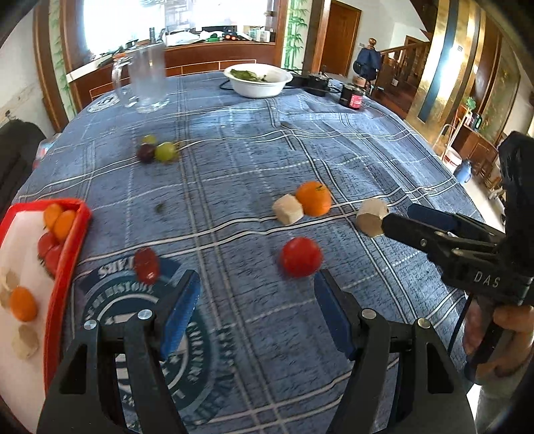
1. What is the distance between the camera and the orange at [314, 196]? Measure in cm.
19.0 cm from the camera.
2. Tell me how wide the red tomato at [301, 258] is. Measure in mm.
Roughly 32 mm.
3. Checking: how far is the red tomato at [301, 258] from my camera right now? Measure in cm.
It's 15.0 cm away.
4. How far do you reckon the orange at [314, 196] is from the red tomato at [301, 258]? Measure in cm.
Looks like 6.8 cm.
